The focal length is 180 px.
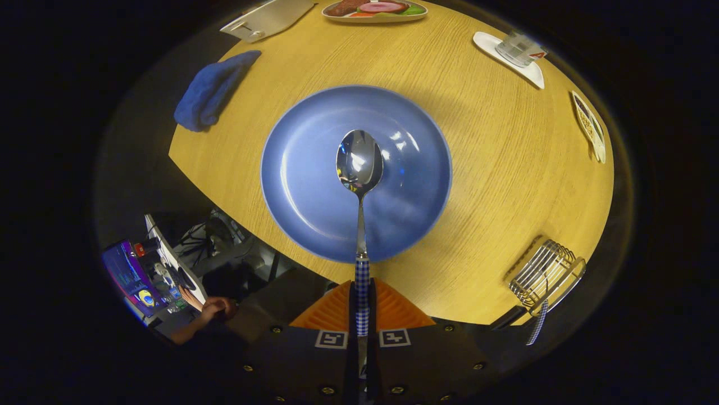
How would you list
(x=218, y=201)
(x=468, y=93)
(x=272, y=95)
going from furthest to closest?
1. (x=218, y=201)
2. (x=272, y=95)
3. (x=468, y=93)

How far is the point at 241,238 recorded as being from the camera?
0.729m

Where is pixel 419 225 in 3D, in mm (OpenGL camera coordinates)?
(57, -18, -183)

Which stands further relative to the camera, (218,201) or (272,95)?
(218,201)

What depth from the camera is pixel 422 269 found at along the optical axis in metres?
0.213

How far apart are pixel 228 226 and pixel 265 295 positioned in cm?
109.8

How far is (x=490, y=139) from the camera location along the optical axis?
166 millimetres

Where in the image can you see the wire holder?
[546, 274]

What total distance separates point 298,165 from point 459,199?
0.622ft

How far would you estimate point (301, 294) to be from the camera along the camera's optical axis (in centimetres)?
41.9

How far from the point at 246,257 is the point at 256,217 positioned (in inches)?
43.43

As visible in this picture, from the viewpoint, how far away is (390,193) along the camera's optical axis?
0.195 m

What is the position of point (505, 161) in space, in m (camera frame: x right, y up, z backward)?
(0.171, 0.068, -0.168)

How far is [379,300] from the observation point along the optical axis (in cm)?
10.7

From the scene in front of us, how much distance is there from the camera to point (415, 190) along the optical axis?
187mm

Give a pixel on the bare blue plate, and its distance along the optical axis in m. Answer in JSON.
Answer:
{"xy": [303, 168], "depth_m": 0.200}

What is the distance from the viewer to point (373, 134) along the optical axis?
18.2 cm

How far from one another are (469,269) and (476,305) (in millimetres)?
93

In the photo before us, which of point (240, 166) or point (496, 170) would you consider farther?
point (240, 166)
